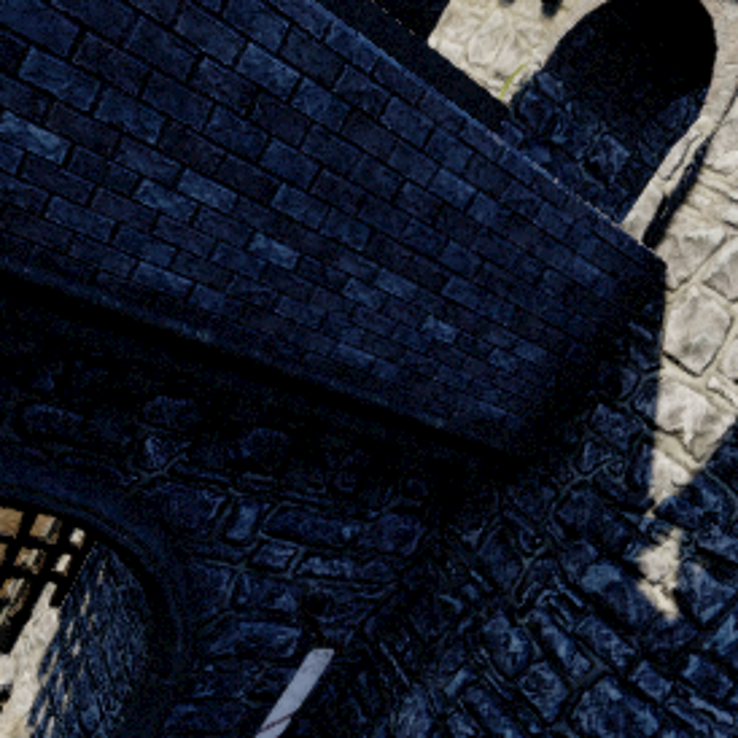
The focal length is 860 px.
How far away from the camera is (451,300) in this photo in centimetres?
804

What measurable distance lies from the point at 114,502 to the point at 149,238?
264cm

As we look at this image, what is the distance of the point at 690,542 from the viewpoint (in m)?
7.81

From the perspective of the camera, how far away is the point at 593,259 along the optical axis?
28.1ft

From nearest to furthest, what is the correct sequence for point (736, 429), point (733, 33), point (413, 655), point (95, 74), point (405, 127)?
point (95, 74) → point (405, 127) → point (736, 429) → point (733, 33) → point (413, 655)

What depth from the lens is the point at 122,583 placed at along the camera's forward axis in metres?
10.8

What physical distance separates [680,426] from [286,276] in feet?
13.6

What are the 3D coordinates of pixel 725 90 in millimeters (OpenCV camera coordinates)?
(3775, -2882, 9154)

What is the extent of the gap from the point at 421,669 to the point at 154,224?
20.2ft

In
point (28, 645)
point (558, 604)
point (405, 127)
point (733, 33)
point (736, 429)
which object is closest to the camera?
point (405, 127)

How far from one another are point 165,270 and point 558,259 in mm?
3763

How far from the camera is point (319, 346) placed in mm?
7647

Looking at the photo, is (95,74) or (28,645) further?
(28,645)

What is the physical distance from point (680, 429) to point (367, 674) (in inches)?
200

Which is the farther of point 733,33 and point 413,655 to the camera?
point 413,655

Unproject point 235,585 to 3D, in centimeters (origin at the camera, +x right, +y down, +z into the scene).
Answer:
(-141, 238, 924)

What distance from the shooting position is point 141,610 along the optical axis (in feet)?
33.5

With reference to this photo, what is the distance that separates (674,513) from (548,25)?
7011mm

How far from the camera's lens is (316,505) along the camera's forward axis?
9.19 meters

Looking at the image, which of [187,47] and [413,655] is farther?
[413,655]

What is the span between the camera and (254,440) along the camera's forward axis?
332 inches

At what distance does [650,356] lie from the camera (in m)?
8.89

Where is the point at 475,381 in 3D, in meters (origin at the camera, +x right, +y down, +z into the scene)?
(1.10, 0.15, 8.67)
